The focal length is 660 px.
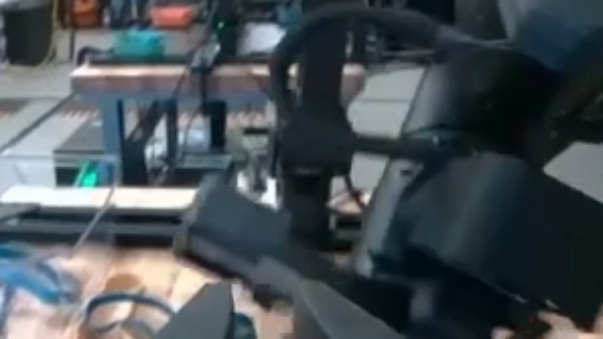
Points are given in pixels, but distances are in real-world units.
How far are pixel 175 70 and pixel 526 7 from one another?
1560mm

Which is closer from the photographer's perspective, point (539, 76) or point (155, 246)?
point (539, 76)

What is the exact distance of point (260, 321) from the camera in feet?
1.93

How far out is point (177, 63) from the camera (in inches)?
68.78

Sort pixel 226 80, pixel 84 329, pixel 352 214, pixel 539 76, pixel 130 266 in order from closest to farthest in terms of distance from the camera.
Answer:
pixel 539 76 → pixel 84 329 → pixel 130 266 → pixel 352 214 → pixel 226 80

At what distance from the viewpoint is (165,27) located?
218.9 cm

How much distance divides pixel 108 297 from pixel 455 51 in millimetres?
438

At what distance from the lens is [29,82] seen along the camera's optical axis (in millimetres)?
5128

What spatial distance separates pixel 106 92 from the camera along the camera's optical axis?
1665 millimetres

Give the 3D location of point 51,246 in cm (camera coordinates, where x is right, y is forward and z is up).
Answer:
(-27.8, 69.8, -8.6)

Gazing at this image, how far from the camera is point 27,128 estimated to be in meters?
4.03

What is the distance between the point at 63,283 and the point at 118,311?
0.229 ft

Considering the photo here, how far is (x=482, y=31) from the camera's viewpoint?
0.23 m

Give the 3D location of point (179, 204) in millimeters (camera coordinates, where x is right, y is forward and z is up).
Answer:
(-154, 812, -43)

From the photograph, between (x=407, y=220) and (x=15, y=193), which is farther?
(x=15, y=193)

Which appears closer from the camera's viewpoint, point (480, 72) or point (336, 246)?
point (480, 72)

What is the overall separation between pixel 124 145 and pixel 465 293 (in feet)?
5.58

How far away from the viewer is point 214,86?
1.65 meters

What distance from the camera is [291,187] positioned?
0.72 meters

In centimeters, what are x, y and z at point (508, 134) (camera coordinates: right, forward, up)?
(7.4, 25.3, 1.2)

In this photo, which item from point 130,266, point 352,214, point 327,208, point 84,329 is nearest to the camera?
point 84,329

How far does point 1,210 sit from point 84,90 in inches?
38.20

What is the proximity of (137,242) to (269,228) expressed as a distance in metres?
0.52
